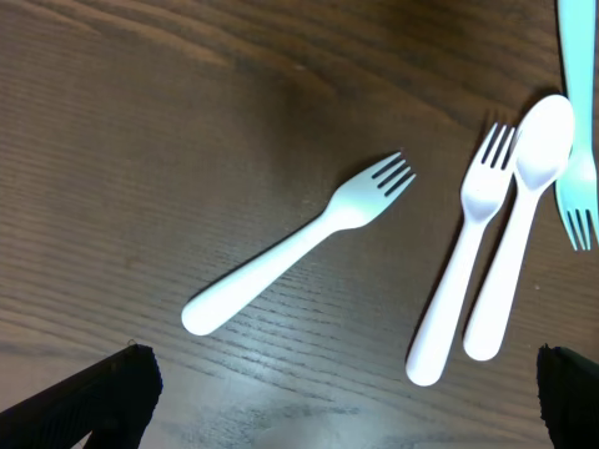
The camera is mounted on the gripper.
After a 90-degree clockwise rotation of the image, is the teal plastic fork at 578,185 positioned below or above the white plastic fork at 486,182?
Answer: below
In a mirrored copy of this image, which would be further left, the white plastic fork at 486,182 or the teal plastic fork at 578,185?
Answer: the teal plastic fork
